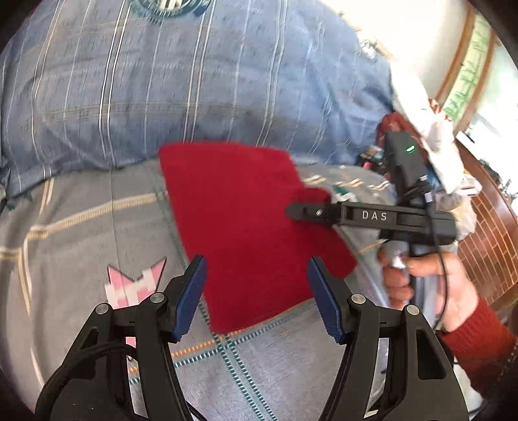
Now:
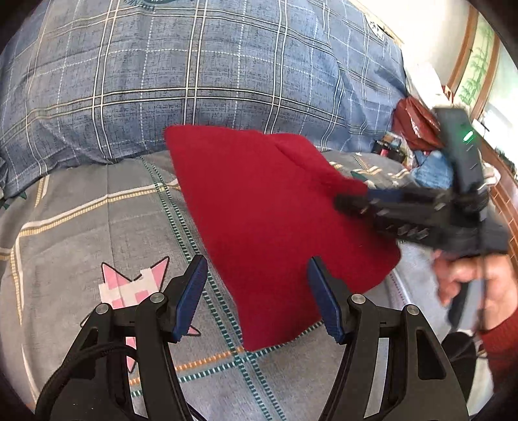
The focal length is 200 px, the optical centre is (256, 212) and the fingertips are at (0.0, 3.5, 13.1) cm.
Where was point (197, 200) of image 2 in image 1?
[186, 212]
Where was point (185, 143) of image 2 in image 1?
[177, 160]
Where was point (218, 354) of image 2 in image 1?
[204, 342]
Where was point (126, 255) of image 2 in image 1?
[129, 257]
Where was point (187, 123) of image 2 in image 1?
[187, 137]
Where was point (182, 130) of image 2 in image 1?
[175, 148]
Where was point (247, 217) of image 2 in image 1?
[235, 229]
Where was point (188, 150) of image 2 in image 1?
[179, 167]
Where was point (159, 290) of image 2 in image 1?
[157, 289]
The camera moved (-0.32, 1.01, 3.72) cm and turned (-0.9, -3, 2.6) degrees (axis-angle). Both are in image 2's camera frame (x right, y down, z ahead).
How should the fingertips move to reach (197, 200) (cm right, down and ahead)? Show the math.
Match in image 1: (186, 212)
Lens distortion: too large to triangulate
Depth ≈ 17.6 cm
Right of the camera ≈ -5.4 cm
Down from the camera ≈ -1.1 cm
From the fingertips = (right, down, depth) - fingertips = (-5.4, -1.1, 17.6) - (0.0, 3.5, 13.1) = (-5.4, -4.6, 4.5) cm
Between the fingers? no
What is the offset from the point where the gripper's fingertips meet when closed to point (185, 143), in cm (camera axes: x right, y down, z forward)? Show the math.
Match in image 1: (177, 160)
Lens distortion: too large to triangulate
Depth ≈ 21.0 cm
Right of the camera ≈ -8.2 cm
Down from the camera ≈ -7.9 cm
From the fingertips = (right, down, depth) - fingertips = (-8.2, -7.9, 21.0) - (0.0, 3.5, 13.1) = (-8.2, -11.4, 7.9) cm
Between the fingers? no
